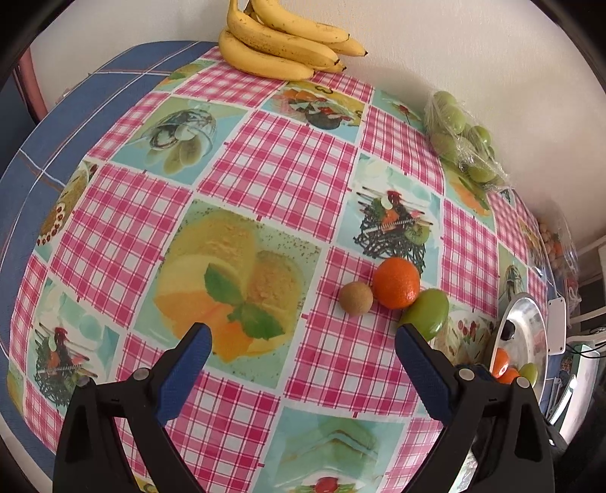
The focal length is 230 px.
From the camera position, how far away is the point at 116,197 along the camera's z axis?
156 millimetres

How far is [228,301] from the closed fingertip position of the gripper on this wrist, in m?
0.058

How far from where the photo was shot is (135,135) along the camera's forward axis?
7.02 inches

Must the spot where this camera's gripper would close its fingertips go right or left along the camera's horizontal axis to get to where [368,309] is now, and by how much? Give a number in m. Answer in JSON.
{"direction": "right", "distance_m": 0.048}

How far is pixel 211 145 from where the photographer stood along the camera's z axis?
7.58 inches

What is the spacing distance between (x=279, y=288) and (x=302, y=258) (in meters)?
0.029

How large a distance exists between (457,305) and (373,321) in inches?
4.28

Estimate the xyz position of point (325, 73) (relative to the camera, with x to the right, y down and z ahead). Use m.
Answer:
(0.039, -0.306, 0.287)

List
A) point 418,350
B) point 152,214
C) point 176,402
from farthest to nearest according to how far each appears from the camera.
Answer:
point 152,214, point 418,350, point 176,402

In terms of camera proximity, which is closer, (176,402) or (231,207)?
(176,402)

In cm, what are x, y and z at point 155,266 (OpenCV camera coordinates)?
(-11.1, 0.4, 15.0)

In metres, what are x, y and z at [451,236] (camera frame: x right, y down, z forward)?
(0.171, -0.028, 0.227)

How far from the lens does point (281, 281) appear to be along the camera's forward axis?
170 millimetres

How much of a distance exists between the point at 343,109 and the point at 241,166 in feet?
0.548

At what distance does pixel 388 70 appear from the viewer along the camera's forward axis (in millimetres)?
272

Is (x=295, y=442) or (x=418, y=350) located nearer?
(x=418, y=350)

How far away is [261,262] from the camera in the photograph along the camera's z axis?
0.561ft

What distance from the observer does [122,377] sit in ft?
0.385

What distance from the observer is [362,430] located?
0.479 ft

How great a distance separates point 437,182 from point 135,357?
0.360m

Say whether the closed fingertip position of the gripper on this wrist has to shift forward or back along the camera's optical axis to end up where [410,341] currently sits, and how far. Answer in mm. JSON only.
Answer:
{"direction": "back", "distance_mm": 37}

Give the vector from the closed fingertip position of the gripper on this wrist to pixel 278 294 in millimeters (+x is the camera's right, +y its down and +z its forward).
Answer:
(-16, -10, 36)

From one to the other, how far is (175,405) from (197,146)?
0.696 feet

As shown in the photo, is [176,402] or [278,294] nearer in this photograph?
[176,402]

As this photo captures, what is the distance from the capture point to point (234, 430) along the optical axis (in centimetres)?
12.7

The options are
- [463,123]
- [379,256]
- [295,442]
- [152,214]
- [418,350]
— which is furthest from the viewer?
[463,123]

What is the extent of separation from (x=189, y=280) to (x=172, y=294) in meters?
0.017
